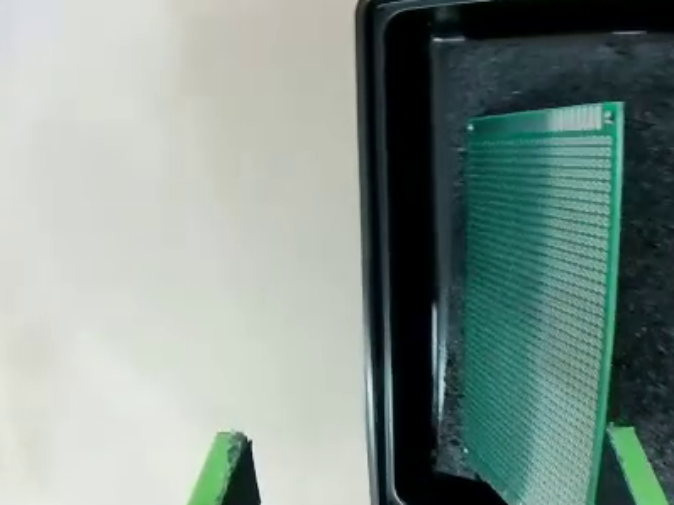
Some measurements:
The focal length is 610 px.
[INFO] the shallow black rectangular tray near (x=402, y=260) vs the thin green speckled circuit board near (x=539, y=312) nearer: The thin green speckled circuit board.
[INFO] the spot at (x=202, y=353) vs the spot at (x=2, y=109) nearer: The spot at (x=202, y=353).
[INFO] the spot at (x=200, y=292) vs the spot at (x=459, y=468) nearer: The spot at (x=459, y=468).
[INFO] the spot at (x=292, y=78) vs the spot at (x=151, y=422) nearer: The spot at (x=292, y=78).
